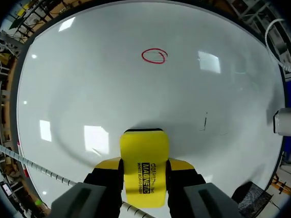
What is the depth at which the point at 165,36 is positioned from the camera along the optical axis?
13.0 cm

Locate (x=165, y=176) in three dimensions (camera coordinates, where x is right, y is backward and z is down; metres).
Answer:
(0.019, -0.088, 0.065)

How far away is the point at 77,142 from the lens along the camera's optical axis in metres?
0.128

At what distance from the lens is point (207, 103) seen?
12.7cm

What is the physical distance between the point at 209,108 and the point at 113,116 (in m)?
0.126

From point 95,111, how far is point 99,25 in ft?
0.494

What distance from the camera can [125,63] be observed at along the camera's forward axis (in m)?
0.130

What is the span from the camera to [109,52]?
13.1 cm

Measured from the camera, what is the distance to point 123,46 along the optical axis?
0.131 metres

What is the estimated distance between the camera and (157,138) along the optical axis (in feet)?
0.311

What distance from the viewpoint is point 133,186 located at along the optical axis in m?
0.087

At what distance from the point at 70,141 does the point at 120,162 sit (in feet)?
0.327

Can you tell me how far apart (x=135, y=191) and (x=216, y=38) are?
0.834 feet

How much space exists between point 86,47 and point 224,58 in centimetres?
22.3

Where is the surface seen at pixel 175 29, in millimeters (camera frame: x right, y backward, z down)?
(47, -130, -124)

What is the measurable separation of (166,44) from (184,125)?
0.370 ft

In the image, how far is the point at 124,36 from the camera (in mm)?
131

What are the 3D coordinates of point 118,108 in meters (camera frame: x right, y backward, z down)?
(-0.032, -0.129, -0.001)
